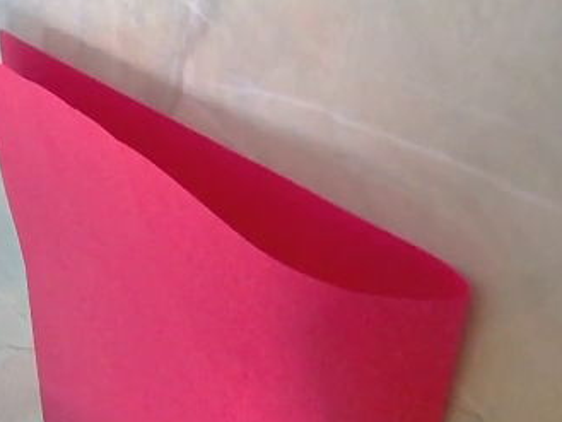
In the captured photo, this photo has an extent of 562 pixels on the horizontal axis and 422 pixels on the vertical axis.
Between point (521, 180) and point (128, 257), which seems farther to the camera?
point (128, 257)

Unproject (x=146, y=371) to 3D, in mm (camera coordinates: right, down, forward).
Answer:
(-23, 28, 117)

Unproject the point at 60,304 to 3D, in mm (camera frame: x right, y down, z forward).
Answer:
(-43, 18, 133)

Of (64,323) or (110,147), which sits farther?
(64,323)

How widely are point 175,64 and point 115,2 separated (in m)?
0.013

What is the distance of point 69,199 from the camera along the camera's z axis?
0.385 feet

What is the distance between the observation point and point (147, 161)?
9.7 cm

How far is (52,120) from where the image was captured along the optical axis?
4.44 inches

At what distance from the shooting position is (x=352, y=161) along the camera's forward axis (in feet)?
0.241

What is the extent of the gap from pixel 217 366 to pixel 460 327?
0.044 meters

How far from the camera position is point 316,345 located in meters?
0.083

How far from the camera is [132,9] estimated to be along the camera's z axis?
3.65 inches

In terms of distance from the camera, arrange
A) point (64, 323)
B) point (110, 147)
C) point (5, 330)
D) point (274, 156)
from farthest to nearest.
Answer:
point (5, 330) > point (64, 323) > point (110, 147) > point (274, 156)

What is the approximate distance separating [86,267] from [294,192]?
0.179 feet

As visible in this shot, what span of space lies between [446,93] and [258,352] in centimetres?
4.6

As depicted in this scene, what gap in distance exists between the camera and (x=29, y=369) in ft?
0.520

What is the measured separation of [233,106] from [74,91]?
0.111ft

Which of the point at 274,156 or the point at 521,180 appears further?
the point at 274,156

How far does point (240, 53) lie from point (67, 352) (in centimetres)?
8.4

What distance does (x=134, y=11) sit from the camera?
0.093 meters

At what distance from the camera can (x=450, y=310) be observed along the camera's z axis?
6.9 centimetres

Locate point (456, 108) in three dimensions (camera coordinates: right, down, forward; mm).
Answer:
(17, -10, 63)

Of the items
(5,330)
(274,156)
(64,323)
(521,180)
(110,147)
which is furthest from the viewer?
(5,330)
